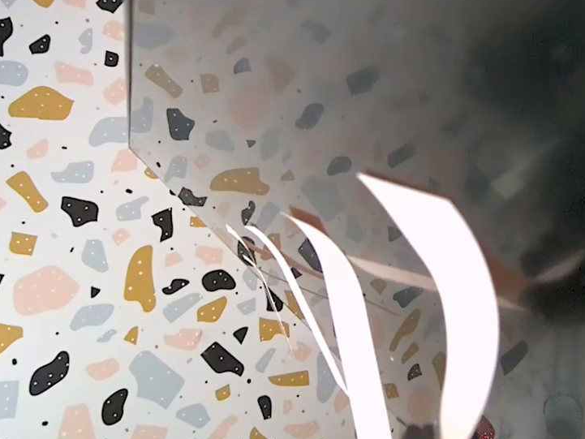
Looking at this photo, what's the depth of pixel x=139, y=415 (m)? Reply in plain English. Pixel x=139, y=415 appears at a camera distance of 0.785 meters.
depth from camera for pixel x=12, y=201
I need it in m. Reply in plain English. Pixel x=12, y=201 appears at a camera distance of 0.757 meters.
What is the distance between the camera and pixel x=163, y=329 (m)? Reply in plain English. Along the camera's viewing axis, pixel x=163, y=329 is 0.794 meters out.
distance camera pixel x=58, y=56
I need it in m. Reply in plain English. Pixel x=58, y=56 sits 0.767 meters from the camera.
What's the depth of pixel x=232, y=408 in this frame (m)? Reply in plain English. The scene depth at pixel x=232, y=408 is 0.813 meters.
